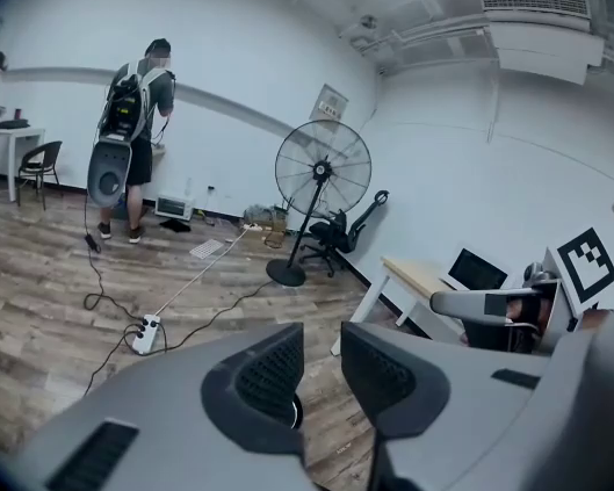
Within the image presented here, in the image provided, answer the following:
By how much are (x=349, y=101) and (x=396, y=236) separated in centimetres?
217.5

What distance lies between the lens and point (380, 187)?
7.180 feet

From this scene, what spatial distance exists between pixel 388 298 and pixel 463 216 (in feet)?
4.041

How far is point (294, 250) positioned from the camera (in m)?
1.781

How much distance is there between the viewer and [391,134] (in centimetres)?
208.0

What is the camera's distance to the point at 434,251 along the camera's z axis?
1.555 metres

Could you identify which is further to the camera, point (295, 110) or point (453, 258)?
point (295, 110)

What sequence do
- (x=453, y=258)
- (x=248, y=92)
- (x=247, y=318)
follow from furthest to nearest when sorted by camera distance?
(x=248, y=92)
(x=247, y=318)
(x=453, y=258)

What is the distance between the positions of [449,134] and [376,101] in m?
1.550

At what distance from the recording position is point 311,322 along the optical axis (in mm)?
1358

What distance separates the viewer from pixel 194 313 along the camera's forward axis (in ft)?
3.377

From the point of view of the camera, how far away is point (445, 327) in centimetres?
137.0

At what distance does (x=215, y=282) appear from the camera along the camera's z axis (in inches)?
53.22

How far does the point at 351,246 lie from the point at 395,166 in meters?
1.214

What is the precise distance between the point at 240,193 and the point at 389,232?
2.054 meters

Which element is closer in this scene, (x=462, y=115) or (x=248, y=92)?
(x=462, y=115)

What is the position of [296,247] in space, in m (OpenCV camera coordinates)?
(-0.105, 0.023, 1.771)

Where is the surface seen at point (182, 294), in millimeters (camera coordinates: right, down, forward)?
(-881, 347, 1117)

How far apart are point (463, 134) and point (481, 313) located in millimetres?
2290

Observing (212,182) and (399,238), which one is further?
(212,182)

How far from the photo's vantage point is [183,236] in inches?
67.34

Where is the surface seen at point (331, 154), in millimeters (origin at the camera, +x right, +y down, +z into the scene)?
(192, -746, 1343)

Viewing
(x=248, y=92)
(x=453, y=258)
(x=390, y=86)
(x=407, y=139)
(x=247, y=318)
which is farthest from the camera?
(x=390, y=86)
